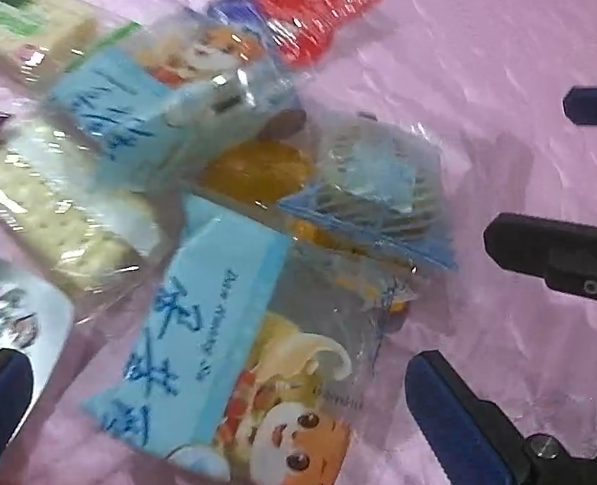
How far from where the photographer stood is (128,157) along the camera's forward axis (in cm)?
13.0

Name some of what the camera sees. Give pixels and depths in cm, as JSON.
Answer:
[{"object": "light-blue cake pack", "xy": [210, 358], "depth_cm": 11.6}]

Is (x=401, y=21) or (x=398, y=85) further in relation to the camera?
(x=401, y=21)

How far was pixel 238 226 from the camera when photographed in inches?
5.08

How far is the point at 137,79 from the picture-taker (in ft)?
0.461

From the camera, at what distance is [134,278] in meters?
0.151

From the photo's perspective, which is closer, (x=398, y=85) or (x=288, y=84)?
(x=288, y=84)

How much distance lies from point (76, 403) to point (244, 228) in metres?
0.085

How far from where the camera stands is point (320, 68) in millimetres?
212

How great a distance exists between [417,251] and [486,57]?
0.556ft

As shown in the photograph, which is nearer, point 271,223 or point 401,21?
point 271,223

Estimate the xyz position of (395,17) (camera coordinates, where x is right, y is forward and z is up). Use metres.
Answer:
(0.066, 0.244, 0.137)

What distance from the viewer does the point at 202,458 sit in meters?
0.106

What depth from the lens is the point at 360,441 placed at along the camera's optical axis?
0.146 m

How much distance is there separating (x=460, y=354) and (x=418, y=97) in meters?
0.129

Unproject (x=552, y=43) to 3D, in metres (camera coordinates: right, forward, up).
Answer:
(0.209, 0.279, 0.149)

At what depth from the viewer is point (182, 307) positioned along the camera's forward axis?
0.389 feet

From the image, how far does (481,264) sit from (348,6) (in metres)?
0.156
